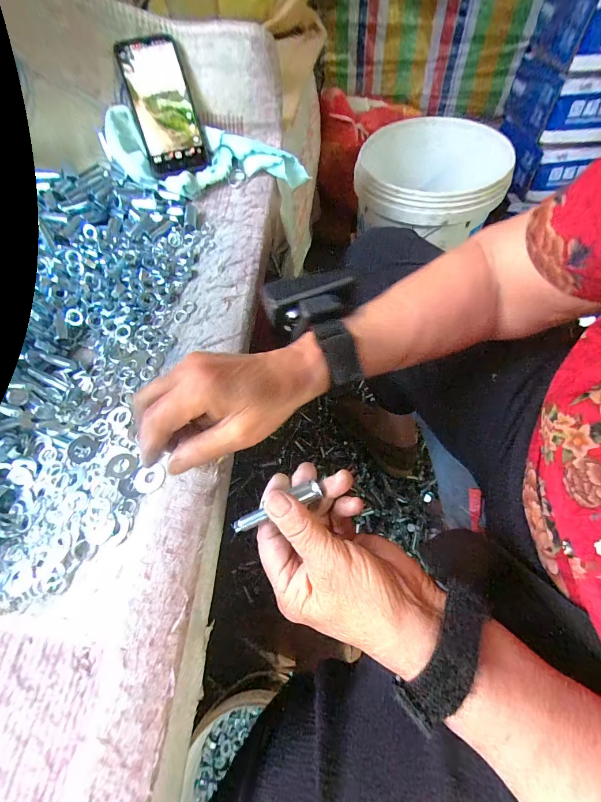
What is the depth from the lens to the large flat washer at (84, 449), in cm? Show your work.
Edges: (71, 461), (97, 439)
True size across the line of sight: about 2.7 cm
Apparent size = sqrt((97 - 71)^2 + (461 - 439)^2) = 34 px
Focal length: about 320 px
Distance from the camera = focal length * true size / apparent size = 320 * 2.7 / 34 = 25.4 cm
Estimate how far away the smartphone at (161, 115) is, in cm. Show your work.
Edges: (141, 37), (184, 171)
True size across the line of sight: about 18.0 cm
Apparent size = sqrt((184 - 141)^2 + (171 - 37)^2) = 141 px
Distance from the camera = focal length * true size / apparent size = 320 * 18.0 / 141 = 40.9 cm
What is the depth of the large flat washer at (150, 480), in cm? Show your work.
Edges: (134, 478), (166, 477)
True size across the line of sight: about 2.4 cm
Apparent size = sqrt((166 - 134)^2 + (478 - 477)^2) = 32 px
Distance from the camera = focal length * true size / apparent size = 320 * 2.4 / 32 = 24.0 cm
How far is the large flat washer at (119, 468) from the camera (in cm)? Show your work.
Edges: (105, 466), (137, 466)
True size across the line of sight: about 2.4 cm
Apparent size = 137 - 105 = 32 px
Distance from the camera = focal length * true size / apparent size = 320 * 2.4 / 32 = 24.0 cm
